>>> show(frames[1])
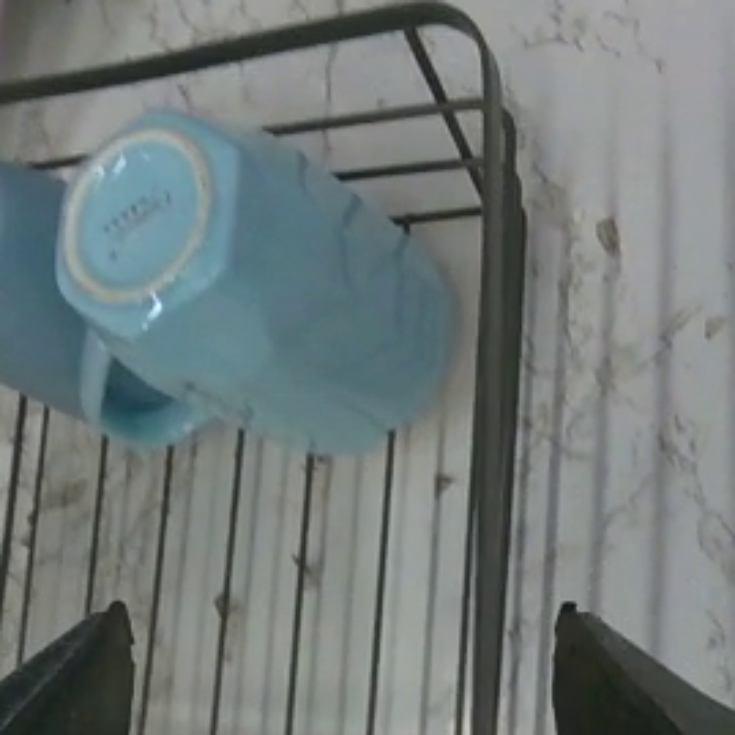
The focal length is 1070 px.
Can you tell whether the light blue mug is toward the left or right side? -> left
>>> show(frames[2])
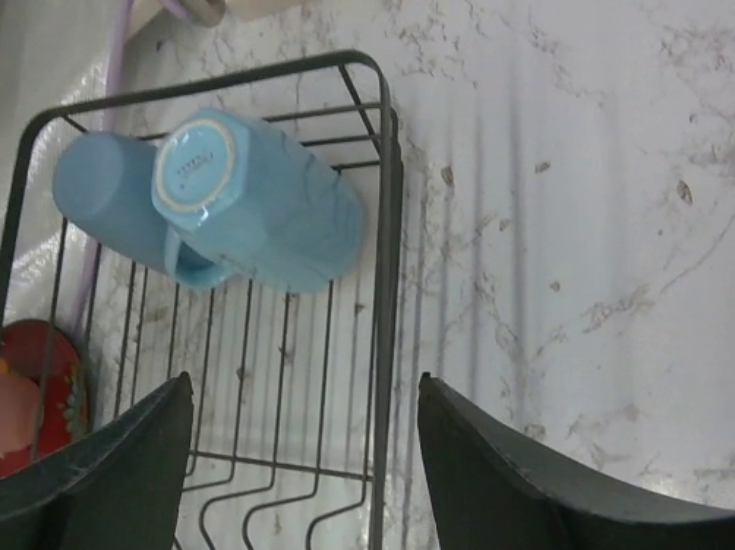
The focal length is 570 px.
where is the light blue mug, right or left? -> left
